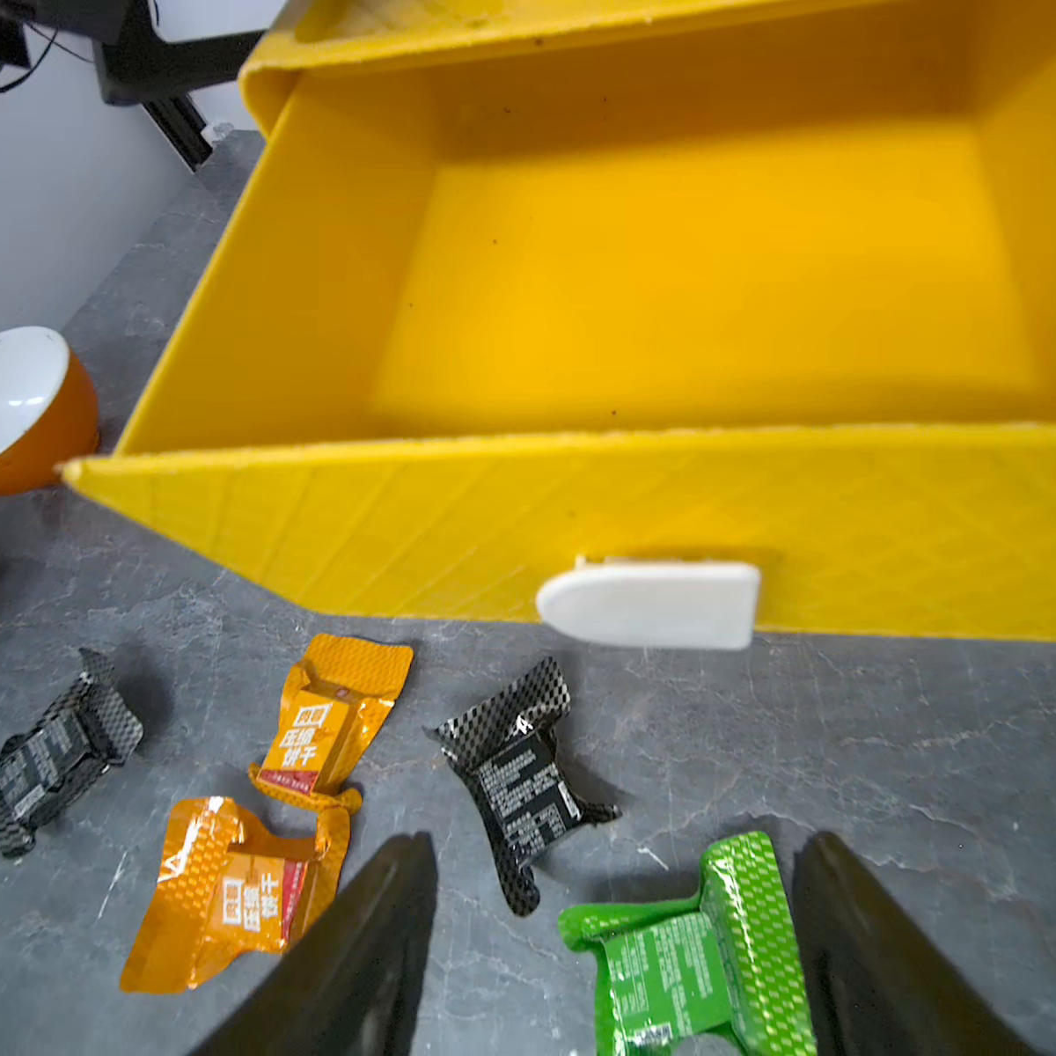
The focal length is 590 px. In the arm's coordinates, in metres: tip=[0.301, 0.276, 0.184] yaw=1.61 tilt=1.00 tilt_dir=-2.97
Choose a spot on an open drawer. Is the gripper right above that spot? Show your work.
Open drawer: at (973, 539)
Going straight down, the gripper lands at: (695, 883)
Error right in the image ≈ 0.058 m
Error up in the image ≈ 0.039 m
Image right, in the arm's axes = (cos(yaw), sin(yaw)) = (cos(1.61), sin(1.61)) = (-0.039, 0.999)
Image up, in the arm's axes = (-sin(yaw), cos(yaw)) = (-0.999, -0.039)
Move = error right × image right + error up × image up = 0.058 × (-0.039, 0.999) + 0.039 × (-0.999, -0.039) = (-0.041, 0.056) m
Target = tip + move = (0.301, 0.276) + (-0.041, 0.056) = (0.260, 0.332) m
Length of the move = √((-0.041)² + 0.056²) = 0.069 m
Lined up (within 0.02 m)? 0.069 ≥ 0.02, so no
